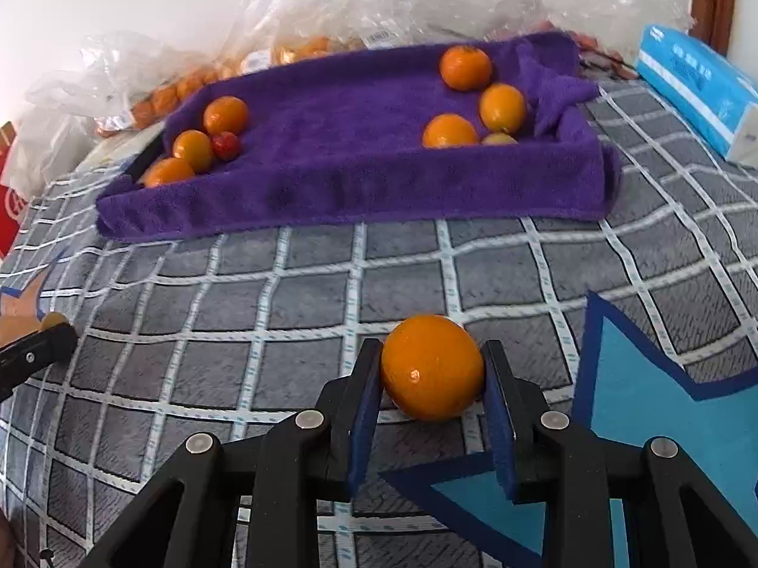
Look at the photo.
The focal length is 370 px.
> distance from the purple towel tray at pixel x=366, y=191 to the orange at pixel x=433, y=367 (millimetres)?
About 106 mm.
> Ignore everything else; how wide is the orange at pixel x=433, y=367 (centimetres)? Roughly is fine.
About 3 cm.
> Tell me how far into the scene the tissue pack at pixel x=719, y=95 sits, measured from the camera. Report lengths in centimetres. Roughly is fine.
About 19 cm.
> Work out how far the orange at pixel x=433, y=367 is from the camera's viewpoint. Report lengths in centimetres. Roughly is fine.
About 10 cm.
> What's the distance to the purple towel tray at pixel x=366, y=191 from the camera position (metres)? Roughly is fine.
About 0.18 m.
